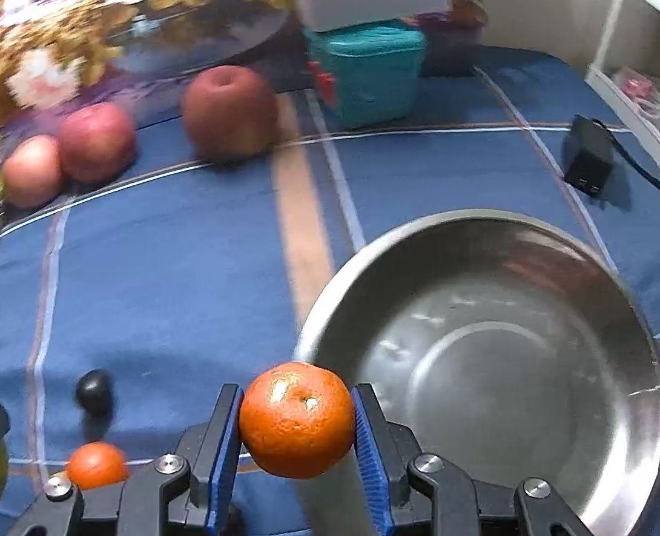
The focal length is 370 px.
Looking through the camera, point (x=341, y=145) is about 0.281 m away.
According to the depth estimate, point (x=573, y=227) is 0.243 m from the camera.
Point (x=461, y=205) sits 0.250 m from the camera.
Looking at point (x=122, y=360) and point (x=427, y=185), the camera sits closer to point (x=122, y=360).
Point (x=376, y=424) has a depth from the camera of 0.091 m.
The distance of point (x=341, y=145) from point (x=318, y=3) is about 0.113 m.
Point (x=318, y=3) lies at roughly 0.212 m from the camera.
